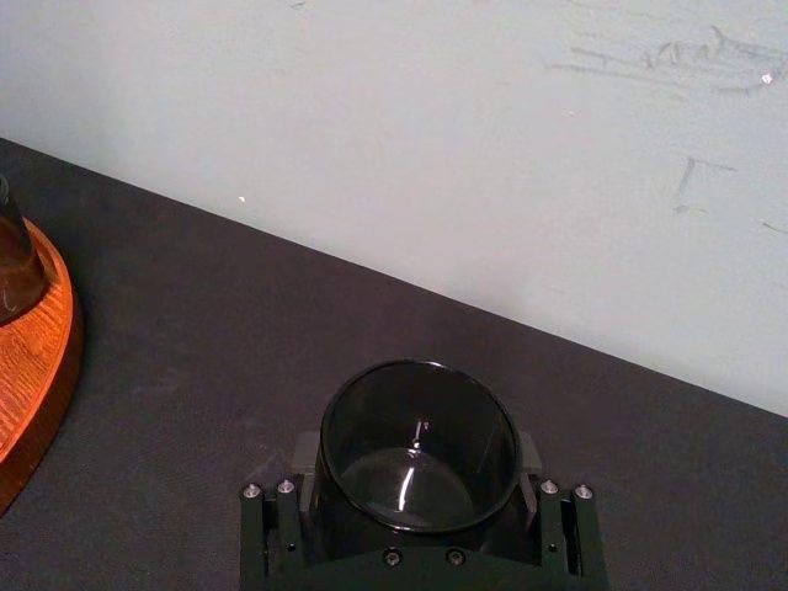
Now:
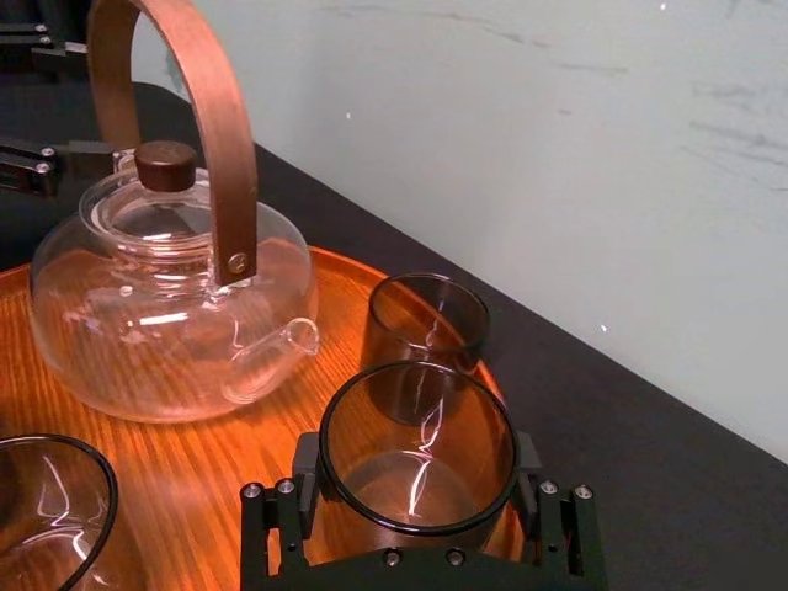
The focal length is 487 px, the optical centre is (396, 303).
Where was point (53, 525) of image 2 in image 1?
out of view
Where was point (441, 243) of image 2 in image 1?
[69, 158]
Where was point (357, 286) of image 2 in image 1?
out of view
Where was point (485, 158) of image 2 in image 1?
[55, 42]
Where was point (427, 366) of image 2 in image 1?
moved
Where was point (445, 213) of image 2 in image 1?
[55, 122]
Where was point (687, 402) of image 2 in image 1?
[323, 258]
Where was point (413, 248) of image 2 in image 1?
[33, 169]
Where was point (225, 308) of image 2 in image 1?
out of view
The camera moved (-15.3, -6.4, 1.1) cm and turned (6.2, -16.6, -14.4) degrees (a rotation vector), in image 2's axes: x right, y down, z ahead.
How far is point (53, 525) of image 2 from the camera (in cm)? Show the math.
In image 1: out of view, so can't triangulate
Depth by eye ≈ 19.6 cm
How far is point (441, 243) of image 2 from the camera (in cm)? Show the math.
In image 1: (69, 158)
Lens distortion: small
With the camera's turn undone = (69, 158) rotated by (-6.2, 16.6, 14.4) degrees = (281, 179)
Shift in x = 281 − 441 = -160 px
Pixels from centre = 281 − 396 = -115 px
Depth = (focal length × move right − pixels from centre × move ahead) / shift = (487 × (-15.3) − (-115) × 1.1) / (-160) = (-7451.1 − (-126.5)) / (-160) = -7324.6 / (-160) = 45.8 cm
